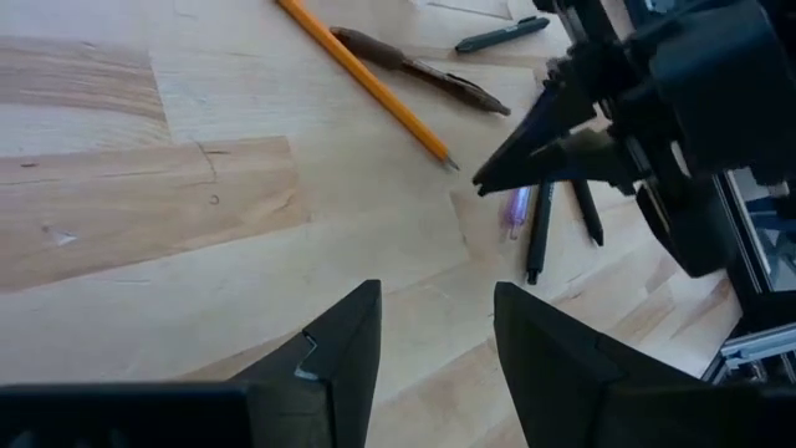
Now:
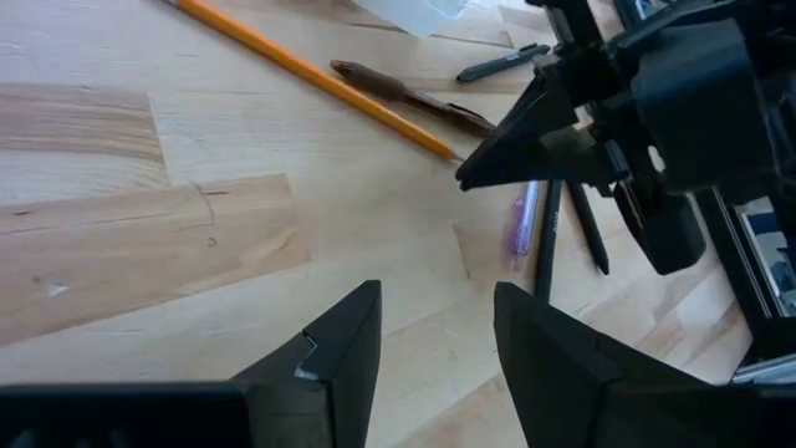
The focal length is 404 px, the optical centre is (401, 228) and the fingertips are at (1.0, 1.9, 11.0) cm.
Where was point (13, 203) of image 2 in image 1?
[19, 155]
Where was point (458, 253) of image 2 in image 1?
[455, 220]
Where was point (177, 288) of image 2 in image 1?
[181, 242]
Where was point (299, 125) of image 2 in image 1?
[299, 88]
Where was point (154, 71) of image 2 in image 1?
[155, 30]
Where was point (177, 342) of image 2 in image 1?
[182, 294]
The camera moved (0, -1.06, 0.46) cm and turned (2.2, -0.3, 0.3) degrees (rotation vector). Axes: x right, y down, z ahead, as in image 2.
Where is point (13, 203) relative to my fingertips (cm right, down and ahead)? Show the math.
In image 1: (19, 155)
Lens distortion: small
With the camera's turn undone = (19, 155) rotated by (-2.2, 0.3, -0.3) degrees = (25, 173)
Parallax in y = 173 − 203 = -30 px
Pixels from centre = 173 − 228 = -55 px
Depth = (focal length × move down − pixels from centre × move ahead) / parallax = (404 × (-1.06) − (-55) × 0.46) / (-30) = (-428.24 − (-25.3)) / (-30) = -402.94 / (-30) = 13.4 cm
Right of the camera = (x − centre x) × depth / focal length = (13 − 401) × 13.4 / 404 = -12.9 cm
Down from the camera = (y − centre y) × depth / focal length = (203 − 228) × 13.4 / 404 = -0.8 cm
From the fingertips = (right, down, depth) − fingertips = (-12.9, -0.8, 13.4) − (1.0, 1.9, 11.0) = (-13.9, -2.7, 2.4) cm
Is that point where the fingertips would close? no
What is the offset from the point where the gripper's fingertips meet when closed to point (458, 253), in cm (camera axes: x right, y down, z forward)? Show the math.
In image 1: (455, 220)
Lens distortion: small
With the camera's turn undone = (455, 220) rotated by (-2.2, 0.3, -0.3) degrees = (457, 235)
Parallax in y = 235 − 253 = -18 px
Pixels from centre = 235 − 228 = 7 px
Depth = (focal length × move down − pixels from centre × move ahead) / parallax = (404 × (-1.06) − 7 × 0.46) / (-18) = (-428.24 − 3.22) / (-18) = -431.46 / (-18) = 24.0 cm
Right of the camera = (x − centre x) × depth / focal length = (458 − 401) × 24.0 / 404 = 3.4 cm
Down from the camera = (y − centre y) × depth / focal length = (253 − 228) × 24.0 / 404 = 1.5 cm
From the fingertips = (right, down, depth) − fingertips = (3.4, 1.5, 24.0) − (1.0, 1.9, 11.0) = (2.4, -0.4, 13.0) cm
Is that point where the fingertips would close? no
